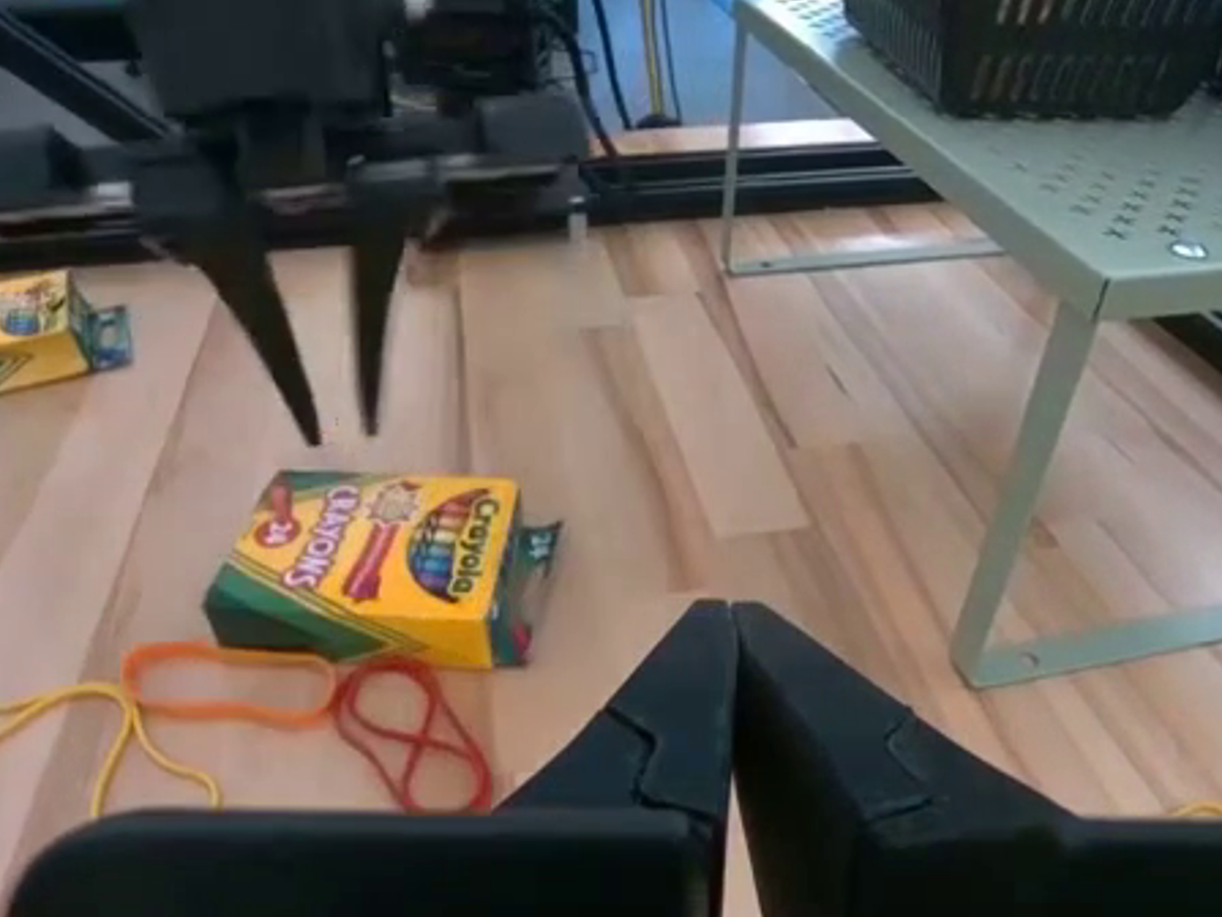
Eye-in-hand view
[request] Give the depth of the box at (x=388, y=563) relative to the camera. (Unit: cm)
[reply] It's 30.7 centimetres away.
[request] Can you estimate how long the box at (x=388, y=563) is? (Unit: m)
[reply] It comes to about 0.111 metres.
